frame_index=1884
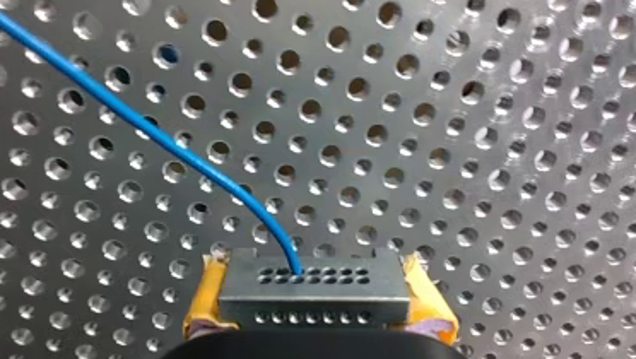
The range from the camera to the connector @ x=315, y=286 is 11 centimeters.
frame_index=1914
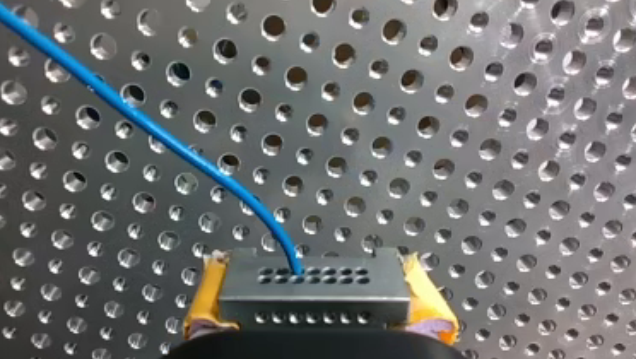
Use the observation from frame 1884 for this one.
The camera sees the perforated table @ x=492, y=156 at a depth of 22 centimeters.
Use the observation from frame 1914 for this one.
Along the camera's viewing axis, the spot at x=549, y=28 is 20 centimeters out.
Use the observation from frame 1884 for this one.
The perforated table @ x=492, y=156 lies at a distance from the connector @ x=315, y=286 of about 13 centimeters.
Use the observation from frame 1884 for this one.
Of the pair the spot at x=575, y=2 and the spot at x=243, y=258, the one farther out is the spot at x=575, y=2.
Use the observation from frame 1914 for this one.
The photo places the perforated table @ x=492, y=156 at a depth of 22 centimeters.
